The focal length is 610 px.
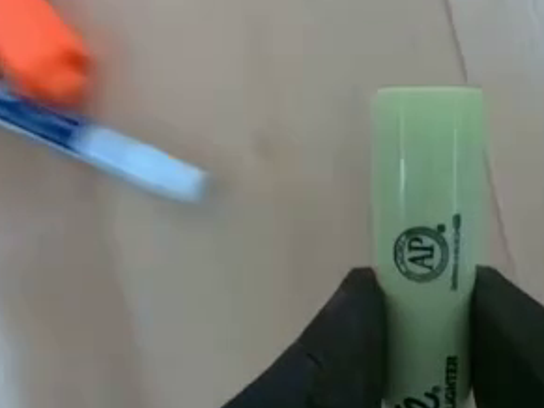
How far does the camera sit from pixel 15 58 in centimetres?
15.0

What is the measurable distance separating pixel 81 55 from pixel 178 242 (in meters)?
0.05

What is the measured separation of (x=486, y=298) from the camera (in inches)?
3.42

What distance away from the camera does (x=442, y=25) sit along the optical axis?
0.13 metres

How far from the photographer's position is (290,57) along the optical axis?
14.2 centimetres

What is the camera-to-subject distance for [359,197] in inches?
5.52

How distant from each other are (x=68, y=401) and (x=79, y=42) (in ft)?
0.30

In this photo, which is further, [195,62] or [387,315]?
[195,62]

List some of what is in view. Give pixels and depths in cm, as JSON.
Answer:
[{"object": "pale yellow-green highlighter", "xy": [423, 249], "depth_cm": 8.9}]

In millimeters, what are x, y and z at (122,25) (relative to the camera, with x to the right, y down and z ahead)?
(-36, -44, 155)

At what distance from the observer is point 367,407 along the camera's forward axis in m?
0.07

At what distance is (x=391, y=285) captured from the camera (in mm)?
92

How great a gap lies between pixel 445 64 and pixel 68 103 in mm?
92

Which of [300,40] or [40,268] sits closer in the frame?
[300,40]

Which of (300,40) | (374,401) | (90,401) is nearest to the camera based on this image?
(374,401)

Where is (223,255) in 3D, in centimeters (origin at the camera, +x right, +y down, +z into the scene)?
(-1.1, 1.2, 15.2)

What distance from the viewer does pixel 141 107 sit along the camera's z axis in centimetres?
15.5

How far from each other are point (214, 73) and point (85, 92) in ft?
0.11
